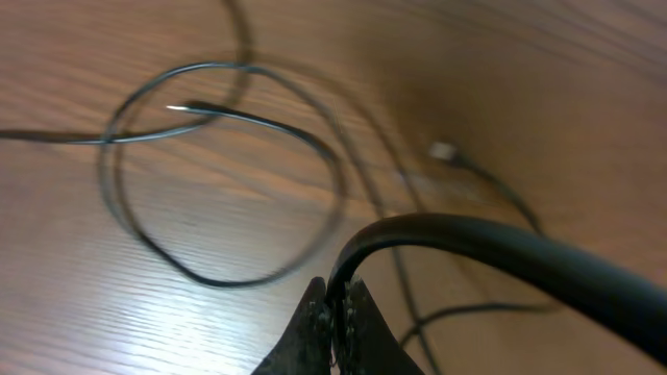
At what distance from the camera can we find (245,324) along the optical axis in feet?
0.943

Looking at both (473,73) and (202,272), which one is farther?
(473,73)

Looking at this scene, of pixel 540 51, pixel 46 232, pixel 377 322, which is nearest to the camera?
pixel 377 322

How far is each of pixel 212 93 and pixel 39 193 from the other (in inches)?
6.33

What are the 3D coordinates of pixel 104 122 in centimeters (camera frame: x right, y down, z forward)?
(-18.6, -5.2, 27.6)

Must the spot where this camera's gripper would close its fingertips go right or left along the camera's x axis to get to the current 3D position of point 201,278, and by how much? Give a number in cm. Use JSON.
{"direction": "left", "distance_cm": 10.8}

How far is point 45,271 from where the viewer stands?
0.891 ft

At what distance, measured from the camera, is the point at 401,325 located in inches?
11.84

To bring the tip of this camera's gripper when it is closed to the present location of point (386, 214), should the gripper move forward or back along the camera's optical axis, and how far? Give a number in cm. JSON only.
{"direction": "forward", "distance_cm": 20.5}

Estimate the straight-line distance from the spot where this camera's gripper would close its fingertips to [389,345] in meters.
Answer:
0.038

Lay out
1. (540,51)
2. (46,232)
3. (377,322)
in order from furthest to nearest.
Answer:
1. (540,51)
2. (46,232)
3. (377,322)

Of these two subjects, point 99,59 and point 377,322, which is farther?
point 99,59

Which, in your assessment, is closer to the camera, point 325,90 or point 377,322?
point 377,322

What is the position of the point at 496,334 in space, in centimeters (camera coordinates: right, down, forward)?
(15.3, 13.8, 30.9)

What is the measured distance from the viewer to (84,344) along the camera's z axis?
274 millimetres

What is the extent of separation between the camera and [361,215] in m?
0.298

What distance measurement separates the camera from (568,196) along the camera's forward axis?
0.317 m

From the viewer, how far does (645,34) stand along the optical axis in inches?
12.84

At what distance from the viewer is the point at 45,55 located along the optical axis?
0.892 ft

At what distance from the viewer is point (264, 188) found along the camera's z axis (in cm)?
28.9

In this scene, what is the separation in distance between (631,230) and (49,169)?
525 mm

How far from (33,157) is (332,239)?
253mm

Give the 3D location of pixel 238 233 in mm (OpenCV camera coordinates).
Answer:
(-78, 41, 287)

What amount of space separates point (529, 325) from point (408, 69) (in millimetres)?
263

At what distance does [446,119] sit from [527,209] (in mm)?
115

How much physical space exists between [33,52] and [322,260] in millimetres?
291

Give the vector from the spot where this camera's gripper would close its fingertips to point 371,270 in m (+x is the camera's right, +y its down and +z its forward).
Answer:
(0.037, 0.040, 0.204)
